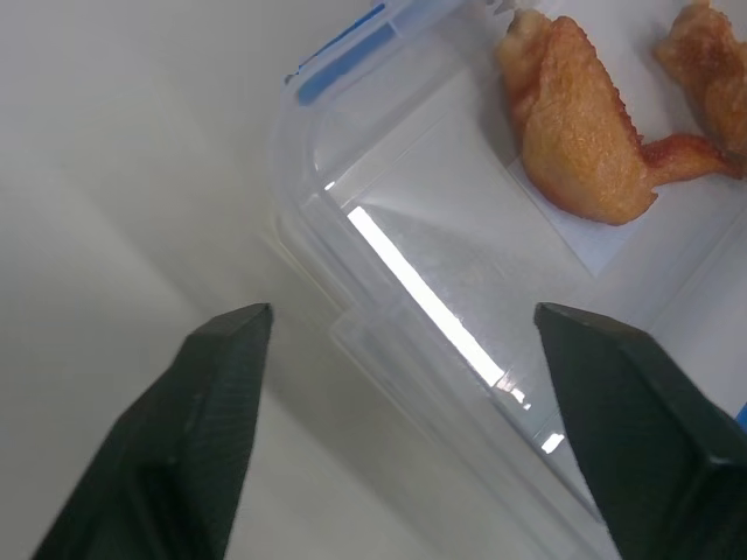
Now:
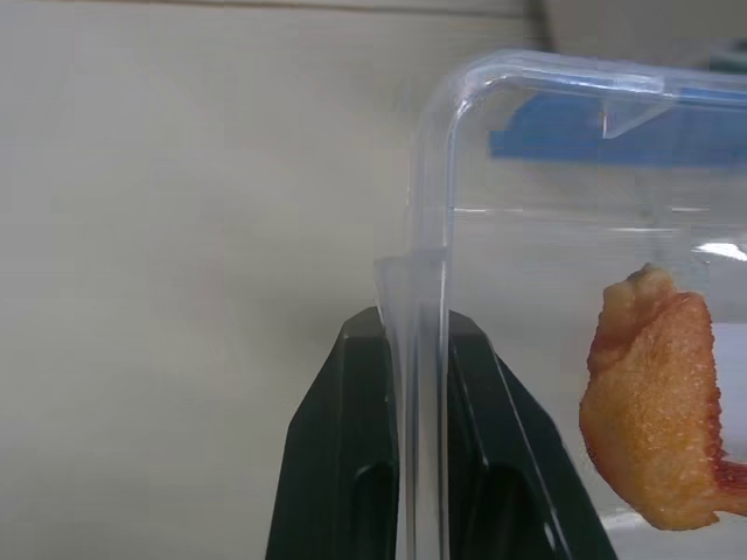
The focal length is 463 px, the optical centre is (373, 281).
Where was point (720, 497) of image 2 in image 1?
moved
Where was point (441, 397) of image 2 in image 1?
on the gripper
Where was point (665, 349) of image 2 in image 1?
moved
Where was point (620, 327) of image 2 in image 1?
on the gripper
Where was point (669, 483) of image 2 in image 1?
moved
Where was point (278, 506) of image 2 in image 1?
on the gripper
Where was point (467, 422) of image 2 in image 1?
on the gripper
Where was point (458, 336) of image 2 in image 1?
on the gripper
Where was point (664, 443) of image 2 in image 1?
moved
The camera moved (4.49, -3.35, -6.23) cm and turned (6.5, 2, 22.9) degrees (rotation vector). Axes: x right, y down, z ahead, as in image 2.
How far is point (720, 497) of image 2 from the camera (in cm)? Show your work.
Same point in image 1: it moved, so can't triangulate
Depth by eye ≈ 9.3 cm
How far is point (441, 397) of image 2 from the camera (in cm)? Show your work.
Same point in image 1: it moves with the camera, so can't triangulate
Depth by eye ≈ 7.5 cm
